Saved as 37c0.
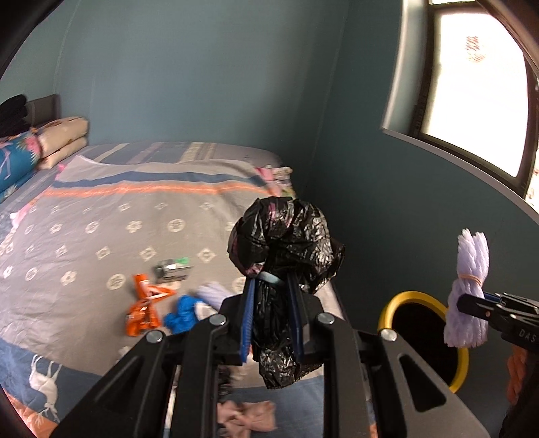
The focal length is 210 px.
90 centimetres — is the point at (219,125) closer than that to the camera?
No.
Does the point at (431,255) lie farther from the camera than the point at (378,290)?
No.
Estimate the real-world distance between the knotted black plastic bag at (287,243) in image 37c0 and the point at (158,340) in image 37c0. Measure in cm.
8 centimetres.
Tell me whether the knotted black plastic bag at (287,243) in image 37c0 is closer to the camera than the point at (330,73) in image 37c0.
Yes.
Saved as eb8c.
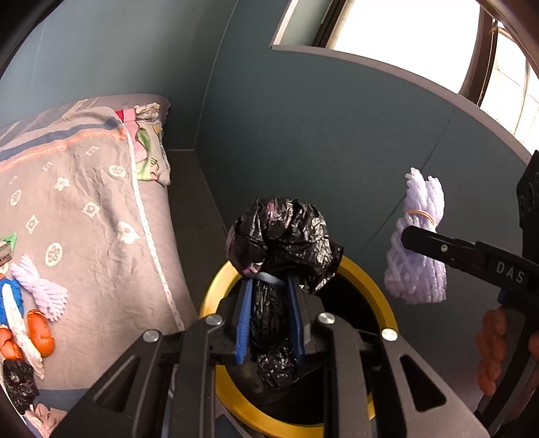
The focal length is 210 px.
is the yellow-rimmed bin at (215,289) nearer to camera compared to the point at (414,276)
No.
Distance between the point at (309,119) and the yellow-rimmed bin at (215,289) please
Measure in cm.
48 centimetres.
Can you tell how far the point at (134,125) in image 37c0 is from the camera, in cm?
130 centimetres.
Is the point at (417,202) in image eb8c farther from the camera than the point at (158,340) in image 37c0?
Yes.
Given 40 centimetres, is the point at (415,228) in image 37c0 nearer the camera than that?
No.
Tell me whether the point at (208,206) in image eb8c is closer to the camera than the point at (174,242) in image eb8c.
No.
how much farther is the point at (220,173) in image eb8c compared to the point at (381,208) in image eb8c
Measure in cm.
71 centimetres.
